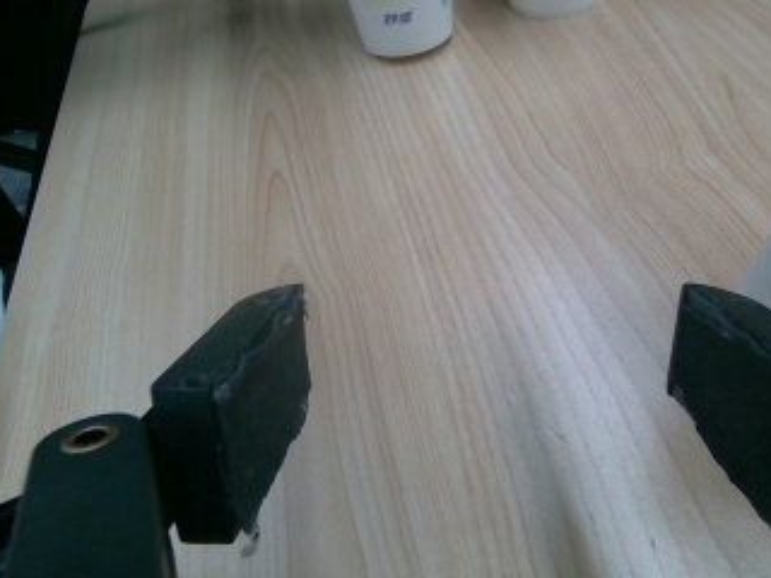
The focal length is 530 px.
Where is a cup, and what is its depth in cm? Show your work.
Location: (403, 27)
Edge pixels: (357, 28), (451, 28)
Size in the image = 451 - 357 = 94 px
Real size ≈ 5.2 cm
Depth = focal length * real size / size in the image = 530 * 5.2 / 94 = 29.3 cm
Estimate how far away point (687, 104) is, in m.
0.249
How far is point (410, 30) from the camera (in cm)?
28.2
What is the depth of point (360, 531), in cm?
16.1
